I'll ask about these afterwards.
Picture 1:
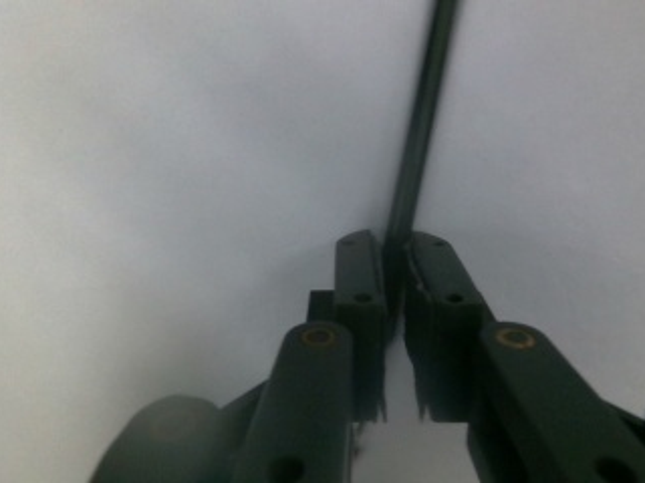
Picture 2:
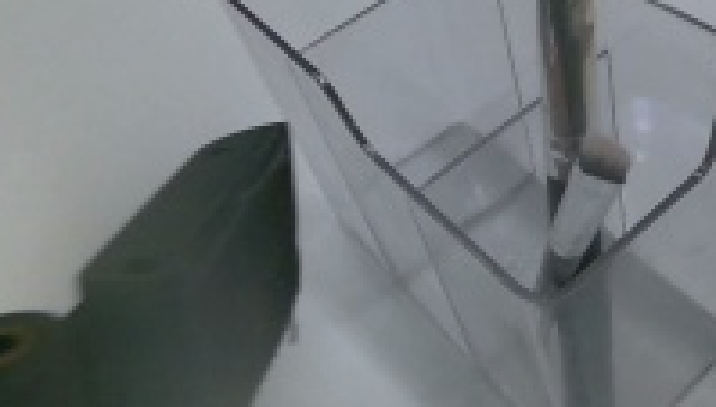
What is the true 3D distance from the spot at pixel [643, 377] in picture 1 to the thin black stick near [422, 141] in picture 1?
0.085 m
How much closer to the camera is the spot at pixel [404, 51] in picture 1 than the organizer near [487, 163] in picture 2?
0.148 m
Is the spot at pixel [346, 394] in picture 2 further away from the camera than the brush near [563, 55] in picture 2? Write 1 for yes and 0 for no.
1
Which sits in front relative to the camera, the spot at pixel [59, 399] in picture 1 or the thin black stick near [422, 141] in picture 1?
the thin black stick near [422, 141] in picture 1
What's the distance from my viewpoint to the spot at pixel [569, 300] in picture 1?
0.105 m
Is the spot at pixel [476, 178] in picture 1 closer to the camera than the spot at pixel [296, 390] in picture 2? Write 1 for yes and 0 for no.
1
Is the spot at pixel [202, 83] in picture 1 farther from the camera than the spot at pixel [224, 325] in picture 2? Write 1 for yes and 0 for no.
1
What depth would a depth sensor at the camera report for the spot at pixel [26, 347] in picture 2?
0.068 m
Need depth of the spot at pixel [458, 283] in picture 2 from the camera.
0.167 m
